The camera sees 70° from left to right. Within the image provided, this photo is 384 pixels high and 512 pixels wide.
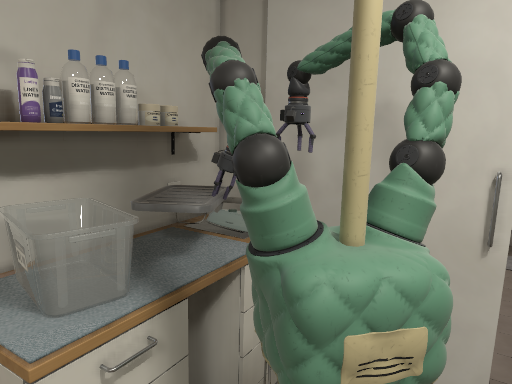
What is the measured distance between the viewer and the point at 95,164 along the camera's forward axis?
1.374m

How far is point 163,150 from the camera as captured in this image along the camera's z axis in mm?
1661

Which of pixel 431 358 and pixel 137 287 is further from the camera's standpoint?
pixel 137 287

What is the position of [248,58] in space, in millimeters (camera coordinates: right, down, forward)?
(-38, -671, 1843)

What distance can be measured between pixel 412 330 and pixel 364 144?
345 millimetres

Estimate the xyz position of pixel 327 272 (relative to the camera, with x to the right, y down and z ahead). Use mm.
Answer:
(124, 139, 635)

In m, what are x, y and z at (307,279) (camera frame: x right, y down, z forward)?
(0.088, 0.150, 0.628)

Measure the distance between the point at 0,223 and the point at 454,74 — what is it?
4.257ft

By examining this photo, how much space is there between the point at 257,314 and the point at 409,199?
40.9 centimetres

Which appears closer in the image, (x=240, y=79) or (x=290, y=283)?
(x=290, y=283)

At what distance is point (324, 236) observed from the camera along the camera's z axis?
72.7cm

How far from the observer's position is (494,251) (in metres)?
1.355

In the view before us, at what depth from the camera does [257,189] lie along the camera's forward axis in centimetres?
70.6

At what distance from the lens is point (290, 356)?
638 mm

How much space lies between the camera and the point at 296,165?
1728 mm

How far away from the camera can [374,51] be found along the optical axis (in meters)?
0.669

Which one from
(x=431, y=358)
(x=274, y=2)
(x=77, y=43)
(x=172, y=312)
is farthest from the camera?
(x=274, y=2)

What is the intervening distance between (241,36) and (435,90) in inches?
50.65

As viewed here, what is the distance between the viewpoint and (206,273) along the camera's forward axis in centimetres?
115.4

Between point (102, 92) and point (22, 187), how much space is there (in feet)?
1.289

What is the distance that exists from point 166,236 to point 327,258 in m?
0.994

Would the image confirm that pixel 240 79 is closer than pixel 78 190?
Yes

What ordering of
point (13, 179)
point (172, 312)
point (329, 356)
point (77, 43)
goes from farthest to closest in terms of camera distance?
point (77, 43), point (13, 179), point (172, 312), point (329, 356)
